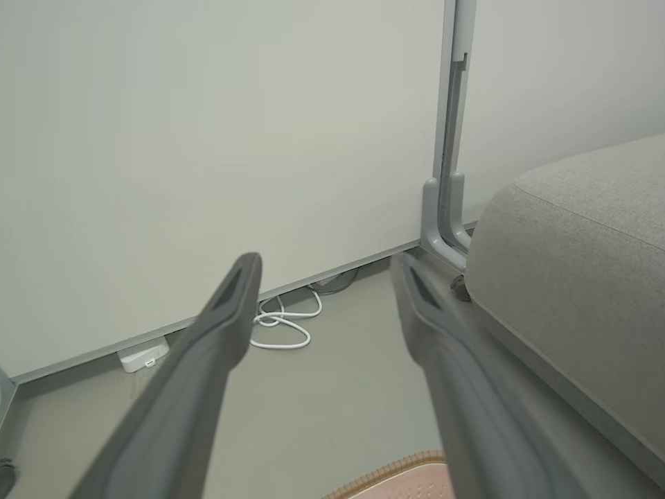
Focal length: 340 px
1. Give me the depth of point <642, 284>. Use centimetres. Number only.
35.4
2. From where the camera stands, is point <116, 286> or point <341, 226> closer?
point <116, 286>
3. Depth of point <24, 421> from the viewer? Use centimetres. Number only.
62.2
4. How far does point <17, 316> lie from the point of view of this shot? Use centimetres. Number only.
56.7
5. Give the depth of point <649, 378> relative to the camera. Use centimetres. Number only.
36.0
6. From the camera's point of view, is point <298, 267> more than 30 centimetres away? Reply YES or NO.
YES
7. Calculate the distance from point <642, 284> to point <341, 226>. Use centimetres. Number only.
52.4
